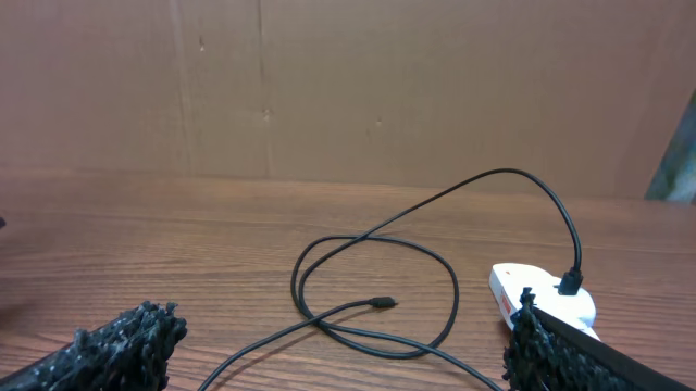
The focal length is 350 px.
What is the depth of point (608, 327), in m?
0.34
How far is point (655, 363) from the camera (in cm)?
30.4
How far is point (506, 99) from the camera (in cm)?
56.5
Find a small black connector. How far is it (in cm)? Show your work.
Location: (571, 280)
Edge pixels: (564, 295), (576, 270)
Size in the image = sqrt((576 - 564)^2 + (295 - 270)^2) = 28 px
Physical size ≈ 2.3 cm
Distance from the camera = focal length * physical size / size in the image = 350 * 2.3 / 28 = 28.7 cm
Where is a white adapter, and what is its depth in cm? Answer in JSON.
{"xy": [513, 276], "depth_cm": 35.5}
